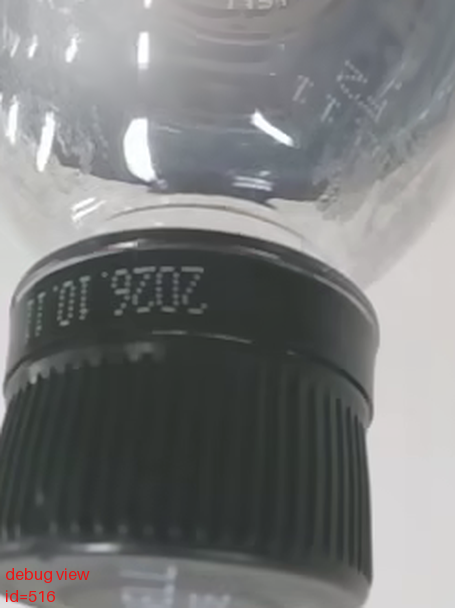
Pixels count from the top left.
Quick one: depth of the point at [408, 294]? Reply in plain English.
Roughly 370 millimetres.
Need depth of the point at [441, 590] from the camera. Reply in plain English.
332 millimetres, roughly.
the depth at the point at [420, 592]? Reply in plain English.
The point at [420, 592] sits about 334 millimetres away.
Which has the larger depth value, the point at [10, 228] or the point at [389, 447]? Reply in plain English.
The point at [10, 228], by depth.
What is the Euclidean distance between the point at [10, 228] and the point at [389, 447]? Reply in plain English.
About 281 millimetres.
